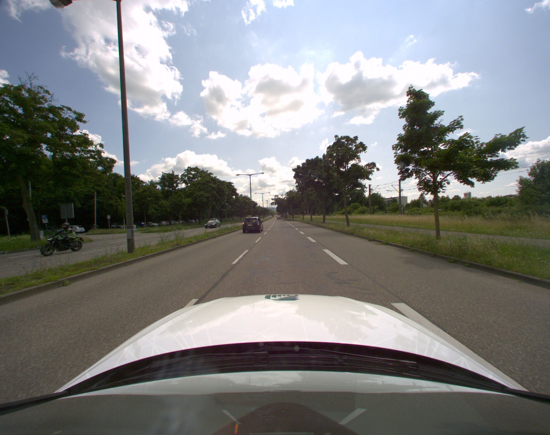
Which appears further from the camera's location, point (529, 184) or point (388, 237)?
point (529, 184)

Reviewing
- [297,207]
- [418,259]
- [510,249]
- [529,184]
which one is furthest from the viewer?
[297,207]

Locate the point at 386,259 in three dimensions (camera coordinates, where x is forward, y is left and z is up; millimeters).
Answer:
(7252, -3797, -1494)

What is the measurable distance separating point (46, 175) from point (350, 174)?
25973mm

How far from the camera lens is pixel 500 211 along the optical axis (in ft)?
62.4

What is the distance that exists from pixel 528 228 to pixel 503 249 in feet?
29.8

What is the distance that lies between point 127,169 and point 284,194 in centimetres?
7259

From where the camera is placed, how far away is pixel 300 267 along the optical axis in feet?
20.3

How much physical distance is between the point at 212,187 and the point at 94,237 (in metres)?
33.7

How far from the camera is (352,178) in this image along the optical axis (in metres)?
19.2

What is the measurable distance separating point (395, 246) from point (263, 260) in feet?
22.4

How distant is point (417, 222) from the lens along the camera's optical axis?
848 inches

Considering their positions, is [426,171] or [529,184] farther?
[529,184]

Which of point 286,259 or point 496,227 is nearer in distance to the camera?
point 286,259

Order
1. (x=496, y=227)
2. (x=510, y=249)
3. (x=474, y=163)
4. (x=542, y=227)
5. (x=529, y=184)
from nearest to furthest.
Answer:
1. (x=510, y=249)
2. (x=474, y=163)
3. (x=542, y=227)
4. (x=496, y=227)
5. (x=529, y=184)

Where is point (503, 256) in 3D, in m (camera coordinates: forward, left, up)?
(5.77, -6.30, -1.12)

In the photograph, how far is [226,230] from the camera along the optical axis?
19755 millimetres

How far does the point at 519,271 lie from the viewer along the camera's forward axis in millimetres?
4909

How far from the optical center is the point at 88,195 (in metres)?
40.9

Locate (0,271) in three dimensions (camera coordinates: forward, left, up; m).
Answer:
(6.80, 9.21, -1.81)

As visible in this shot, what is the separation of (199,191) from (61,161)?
2898 centimetres

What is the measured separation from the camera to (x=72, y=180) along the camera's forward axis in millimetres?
16228

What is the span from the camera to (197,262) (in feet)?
23.4
